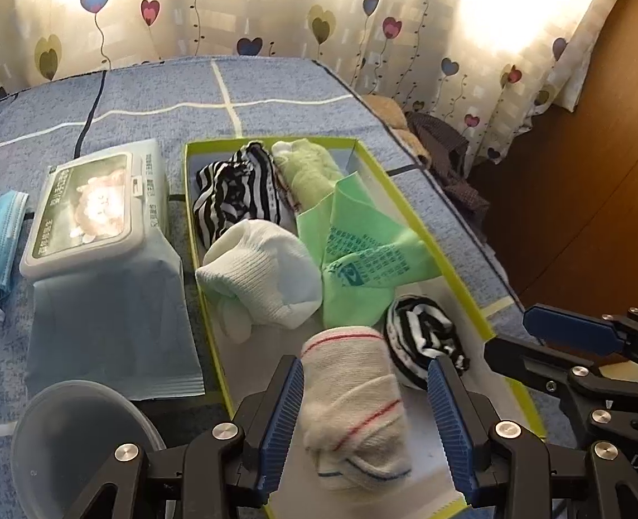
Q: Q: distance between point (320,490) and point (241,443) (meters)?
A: 0.10 meters
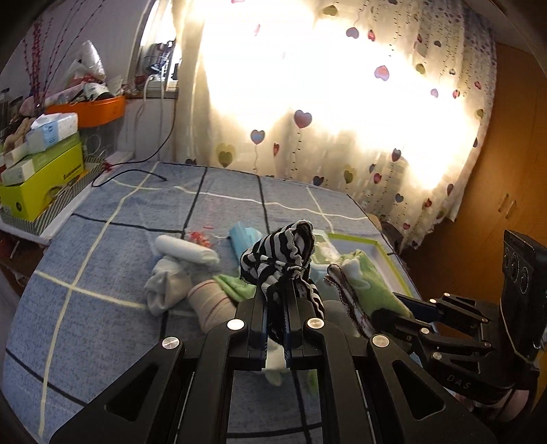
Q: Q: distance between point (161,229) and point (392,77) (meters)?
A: 0.88 meters
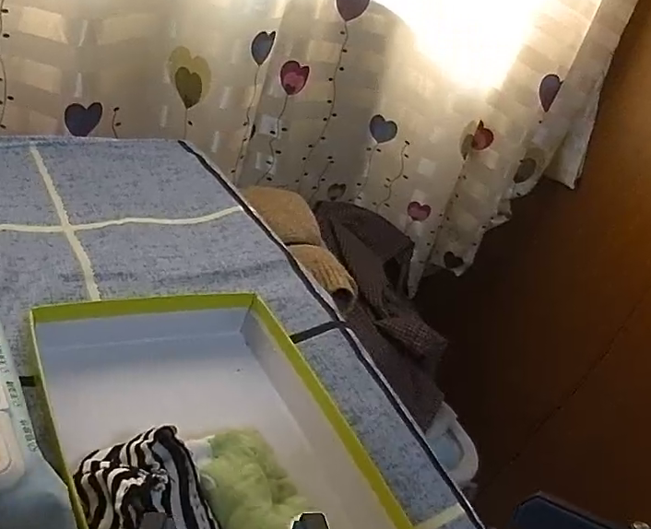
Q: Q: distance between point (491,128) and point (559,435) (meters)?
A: 0.55 meters
